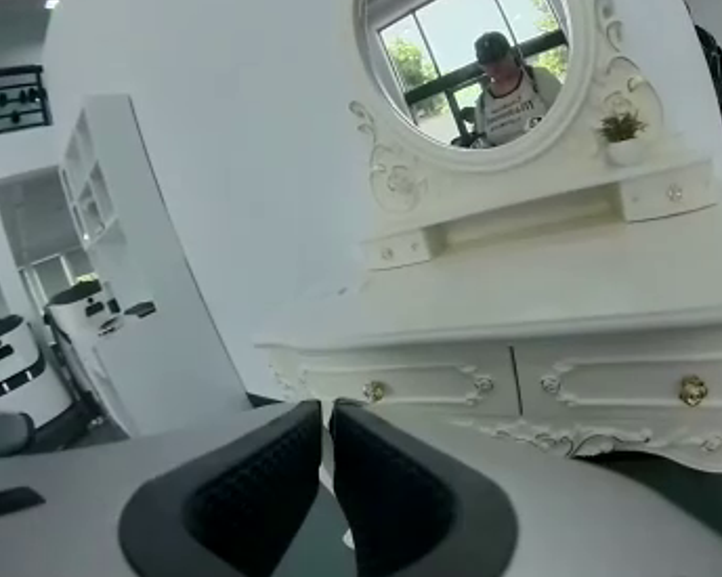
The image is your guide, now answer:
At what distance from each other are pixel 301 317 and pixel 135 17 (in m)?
1.711

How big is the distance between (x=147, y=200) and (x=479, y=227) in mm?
1533

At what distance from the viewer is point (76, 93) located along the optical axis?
1583 millimetres

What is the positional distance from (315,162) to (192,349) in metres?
1.198

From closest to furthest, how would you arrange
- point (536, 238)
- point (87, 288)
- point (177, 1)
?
1. point (536, 238)
2. point (177, 1)
3. point (87, 288)

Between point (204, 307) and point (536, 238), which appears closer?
point (536, 238)

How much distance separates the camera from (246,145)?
982 millimetres

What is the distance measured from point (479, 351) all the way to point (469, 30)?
66.4cm

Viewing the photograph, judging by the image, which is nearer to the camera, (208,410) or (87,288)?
(208,410)

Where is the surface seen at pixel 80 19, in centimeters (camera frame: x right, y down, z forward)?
(-195.3, -182.4, 122.1)

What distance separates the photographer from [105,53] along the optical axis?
1.203m

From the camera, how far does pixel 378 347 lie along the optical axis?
0.464 m

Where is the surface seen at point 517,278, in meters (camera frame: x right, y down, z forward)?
(0.241, -0.012, 0.469)

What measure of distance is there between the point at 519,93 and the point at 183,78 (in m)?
1.232

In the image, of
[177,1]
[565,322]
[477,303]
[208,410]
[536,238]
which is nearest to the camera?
[565,322]

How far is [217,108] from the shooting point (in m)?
0.973

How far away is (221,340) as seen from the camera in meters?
1.649

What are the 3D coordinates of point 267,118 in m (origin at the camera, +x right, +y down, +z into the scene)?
(-0.296, -0.542, 0.891)

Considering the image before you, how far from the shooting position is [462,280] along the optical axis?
0.539 m

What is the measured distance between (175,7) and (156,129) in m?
0.577

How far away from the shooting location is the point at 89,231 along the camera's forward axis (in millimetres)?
1600

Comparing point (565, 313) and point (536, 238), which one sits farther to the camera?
point (536, 238)

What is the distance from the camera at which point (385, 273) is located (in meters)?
0.730
